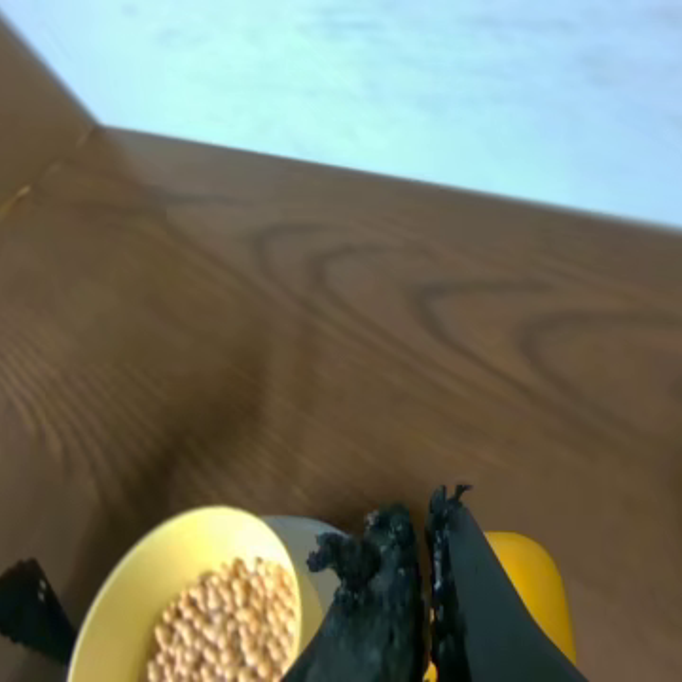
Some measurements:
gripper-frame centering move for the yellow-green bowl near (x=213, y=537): 95 millimeters to the left, 144 millimeters down
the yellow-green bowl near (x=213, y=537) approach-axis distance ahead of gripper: 162 millimeters
